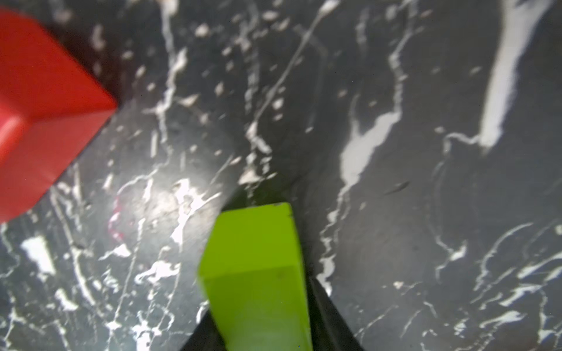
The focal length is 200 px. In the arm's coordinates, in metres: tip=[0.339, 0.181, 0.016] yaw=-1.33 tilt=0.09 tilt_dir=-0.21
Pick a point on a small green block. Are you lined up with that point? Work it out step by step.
Small green block: at (255, 261)
Spot straight below the gripper: (283, 284)
Gap right in the picture ≈ -0.011 m
Gap up in the picture ≈ 0.038 m
Picture right, in the arm's axes = (cos(yaw), sin(yaw)) = (cos(-1.33), sin(-1.33)) = (0.238, -0.971)
Picture up, in the arm's axes = (-sin(yaw), cos(yaw)) = (0.971, 0.238)
Move = gap right * picture right + gap up * picture up = -0.011 * (0.238, -0.971) + 0.038 * (0.971, 0.238) = (0.034, 0.020) m
Goal = tip + move = (0.339, 0.181) + (0.034, 0.020) = (0.373, 0.201) m
Distance to move = sqrt(0.034^2 + 0.020^2) = 0.039 m
Lined up (within 0.02 m)? 0.039 >= 0.02, so no
